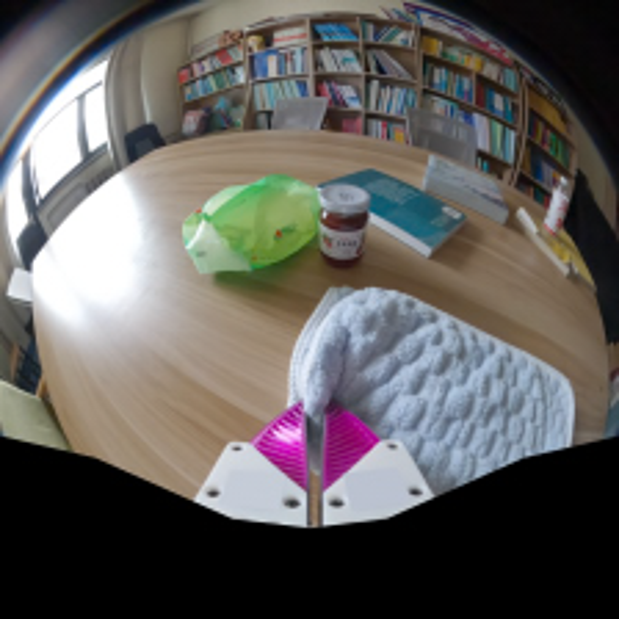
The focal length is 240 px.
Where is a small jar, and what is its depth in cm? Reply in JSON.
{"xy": [344, 216], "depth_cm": 24.0}
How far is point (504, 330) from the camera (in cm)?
23.2
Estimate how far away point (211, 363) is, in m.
0.227
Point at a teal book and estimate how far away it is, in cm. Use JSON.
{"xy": [415, 216], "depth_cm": 34.3}
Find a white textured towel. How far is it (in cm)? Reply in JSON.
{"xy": [465, 402], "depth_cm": 15.1}
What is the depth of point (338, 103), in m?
1.334
